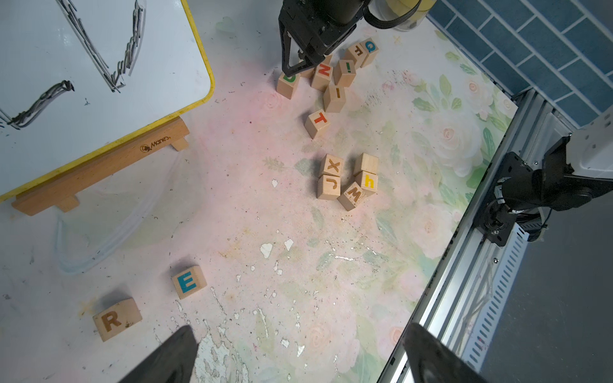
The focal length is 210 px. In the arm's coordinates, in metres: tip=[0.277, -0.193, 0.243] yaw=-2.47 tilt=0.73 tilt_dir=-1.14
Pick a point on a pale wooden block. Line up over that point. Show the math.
Pale wooden block: pixel (329, 184)
Spot straight below the gripper: (267, 281)
Gap right in the image: about 0.089 m
Gap up in the image: about 0.134 m
Image right, in the arm's axes = (cos(yaw), sin(yaw)) = (cos(-2.47), sin(-2.47)) = (-0.783, -0.622)
Image up, in the arm's axes = (-sin(yaw), cos(yaw)) = (0.622, -0.783)
Move = gap right * image right + gap up * image up = 0.089 * (-0.783, -0.622) + 0.134 * (0.622, -0.783) = (0.014, -0.160) m
Target = tip + move = (0.277, -0.193) + (0.014, -0.160) = (0.291, -0.353) m
Length of the move = sqrt(0.014^2 + (-0.160)^2) = 0.161 m
Lined up to begin with (within 0.02 m)? 0.161 >= 0.02, so no
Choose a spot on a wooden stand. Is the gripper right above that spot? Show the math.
Wooden stand: pixel (56, 192)
Spot straight below the gripper: (267, 281)
Gap right in the image: about -0.240 m
Gap up in the image: about 0.098 m
Image right, in the arm's axes = (cos(yaw), sin(yaw)) = (cos(-2.47), sin(-2.47)) = (-0.783, -0.622)
Image up, in the arm's axes = (-sin(yaw), cos(yaw)) = (0.622, -0.783)
Move = gap right * image right + gap up * image up = -0.240 * (-0.783, -0.622) + 0.098 * (0.622, -0.783) = (0.249, 0.073) m
Target = tip + move = (0.277, -0.193) + (0.249, 0.073) = (0.526, -0.120) m
Length of the move = sqrt(0.249^2 + 0.073^2) = 0.259 m
Lined up (within 0.02 m)? 0.259 >= 0.02, so no
